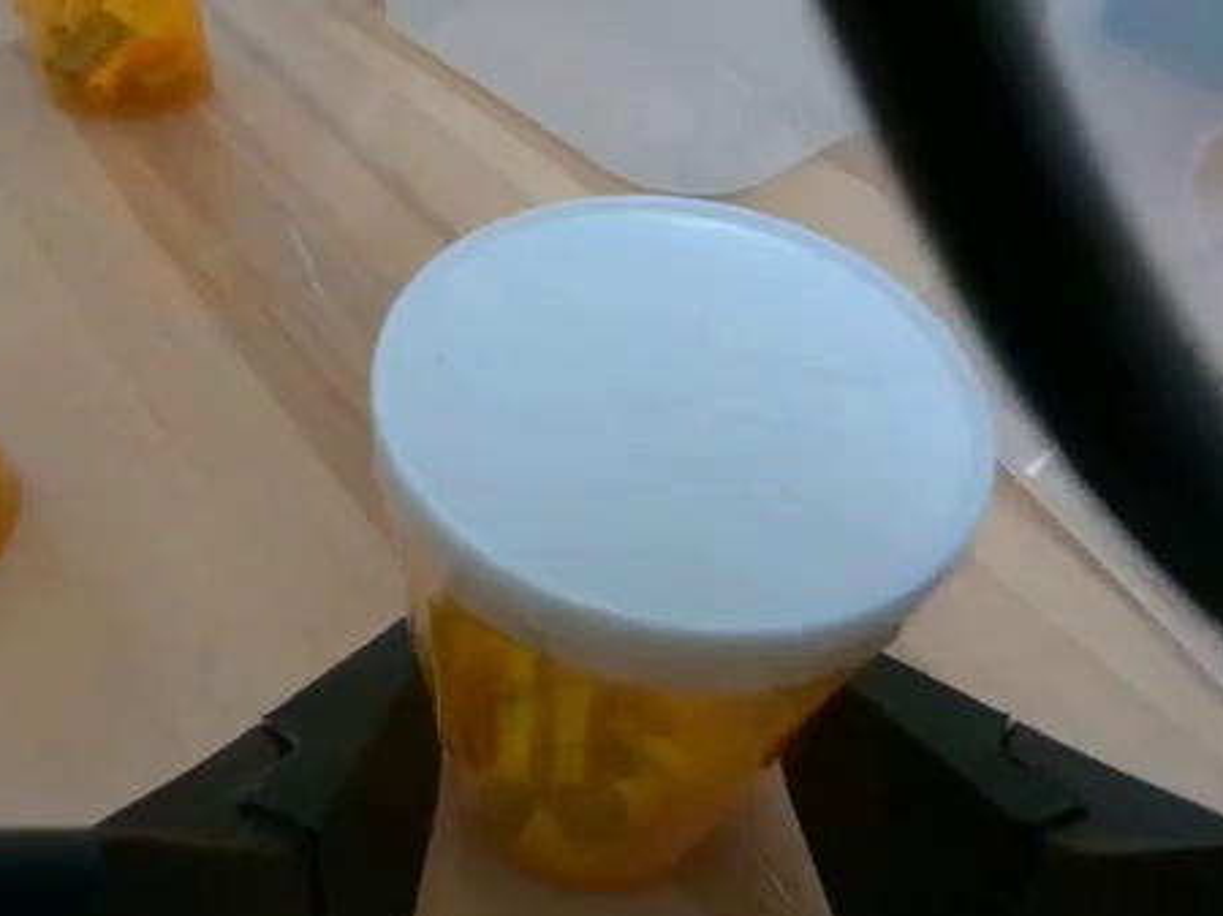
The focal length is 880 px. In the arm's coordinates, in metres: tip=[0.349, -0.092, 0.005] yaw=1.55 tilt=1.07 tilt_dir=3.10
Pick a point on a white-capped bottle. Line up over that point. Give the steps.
White-capped bottle: pixel (678, 517)
Going straight down, the gripper lands at: (620, 645)
Offset right in the image ~ -0.003 m
Offset up in the image ~ -0.020 m (measured in the arm's xy plane; from this camera angle, the point appears above the landing spot)
Image right, in the arm's axes = (cos(yaw), sin(yaw)) = (cos(1.55), sin(1.55)) = (0.021, 1.000)
Image up, in the arm's axes = (-sin(yaw), cos(yaw)) = (-1.000, 0.021)
Move = offset right * image right + offset up * image up = -0.003 * (0.021, 1.000) + (-0.020) * (-1.000, 0.021) = (0.020, -0.003) m
New position = tip + move = (0.349, -0.092) + (0.020, -0.003) = (0.369, -0.095) m
Length of the move = sqrt(0.020**2 + (-0.003)**2) = 0.02022 m
Lined up before moving (within 0.02 m)? 0.02022 >= 0.02, so no
